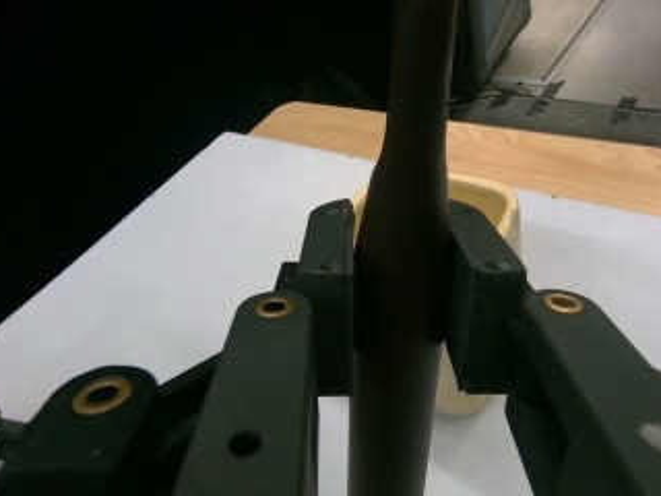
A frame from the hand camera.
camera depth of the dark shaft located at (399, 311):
0.086 m
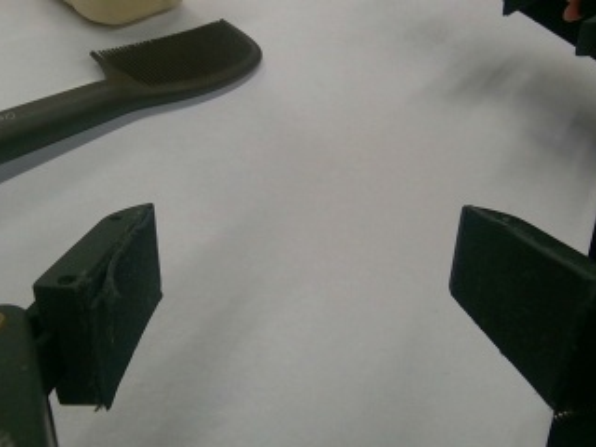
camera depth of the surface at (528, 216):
0.282 m
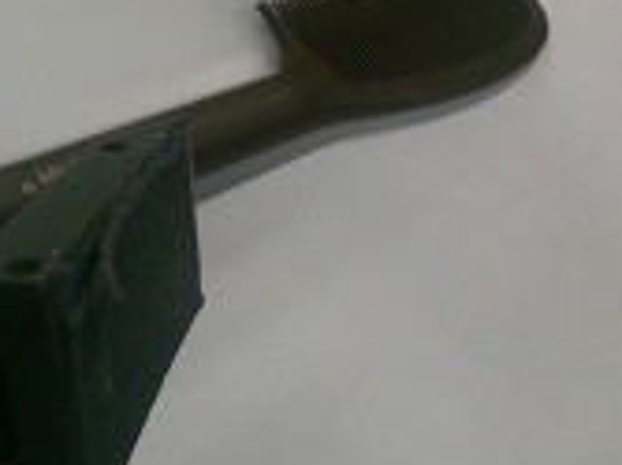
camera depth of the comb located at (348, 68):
0.233 m
